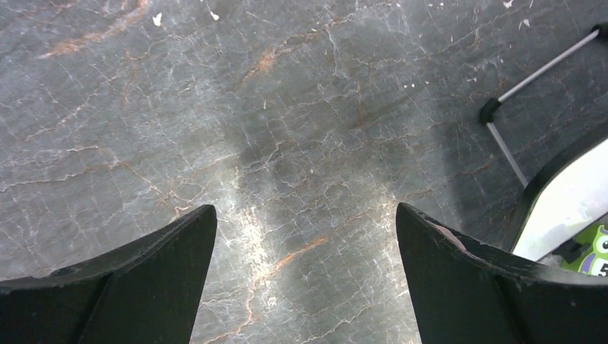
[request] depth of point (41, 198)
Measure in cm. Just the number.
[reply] 26.4
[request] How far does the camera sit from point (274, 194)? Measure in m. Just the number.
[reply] 0.282
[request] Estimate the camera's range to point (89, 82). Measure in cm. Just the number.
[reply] 25.9
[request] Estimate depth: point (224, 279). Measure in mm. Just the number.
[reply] 284
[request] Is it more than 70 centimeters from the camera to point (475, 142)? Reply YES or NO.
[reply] NO.
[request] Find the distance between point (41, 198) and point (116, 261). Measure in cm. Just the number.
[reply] 25.2
